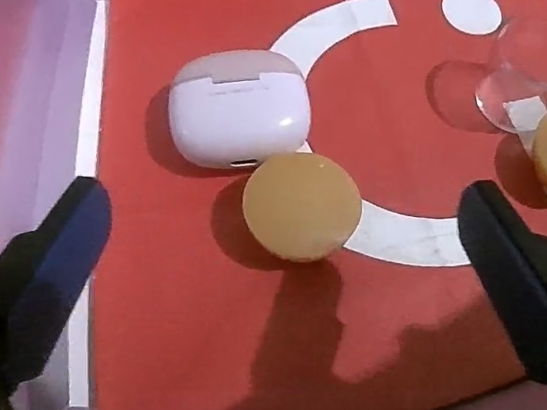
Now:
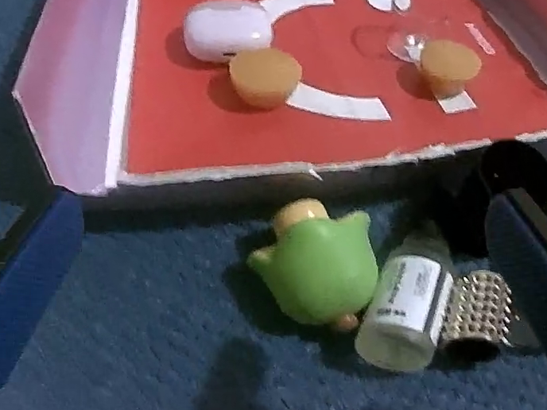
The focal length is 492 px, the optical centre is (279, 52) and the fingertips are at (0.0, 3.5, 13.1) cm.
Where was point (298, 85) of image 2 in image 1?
[354, 216]
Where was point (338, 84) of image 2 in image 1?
[412, 192]
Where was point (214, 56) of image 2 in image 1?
[219, 163]
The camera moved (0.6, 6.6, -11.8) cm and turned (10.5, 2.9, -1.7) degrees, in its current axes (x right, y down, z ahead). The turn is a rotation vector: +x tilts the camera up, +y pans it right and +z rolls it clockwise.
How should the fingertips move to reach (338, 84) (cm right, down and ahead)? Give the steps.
Match in image 1: (412, 192)
Lens distortion: small
Corrected for the turn = (412, 192) rotated by (-10.5, -2.9, 1.7) degrees = (388, 297)
Parallax in y = 297 - 84 = 213 px
Pixels from centre = 297 - 52 = 245 px
Depth = (focal length × move down - pixels from centre × move ahead) / parallax = (492 × 6.6 - 245 × (-11.8)) / 213 = (3247.2 - (-2891)) / 213 = 6138.2 / 213 = 28.8 cm
Right of the camera = (x - centre x) × depth / focal length = (338 - 279) × 28.8 / 492 = 3.5 cm
Down from the camera = (y - centre y) × depth / focal length = (84 - 52) × 28.8 / 492 = 1.9 cm
Offset = (right, down, depth) - fingertips = (3.5, 1.9, 28.8) - (0.0, 3.5, 13.1) = (3.5, -1.6, 15.7) cm
Between the fingers? no
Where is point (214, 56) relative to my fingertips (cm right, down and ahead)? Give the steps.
Match in image 1: (219, 163)
Lens distortion: small
Corrected for the turn = (219, 163) rotated by (-10.5, -2.9, 1.7) degrees = (184, 262)
Parallax in y = 262 - 56 = 206 px
Pixels from centre = 262 - 52 = 210 px
Depth = (focal length × move down - pixels from centre × move ahead) / parallax = (492 × 6.6 - 210 × (-11.8)) / 206 = (3247.2 - (-2478)) / 206 = 5725.2 / 206 = 27.8 cm
Right of the camera = (x - centre x) × depth / focal length = (214 - 279) × 27.8 / 492 = -3.7 cm
Down from the camera = (y - centre y) × depth / focal length = (56 - 52) × 27.8 / 492 = 0.2 cm
Offset = (right, down, depth) - fingertips = (-3.7, 0.2, 27.8) - (0.0, 3.5, 13.1) = (-3.7, -3.3, 14.7) cm
Between the fingers? no
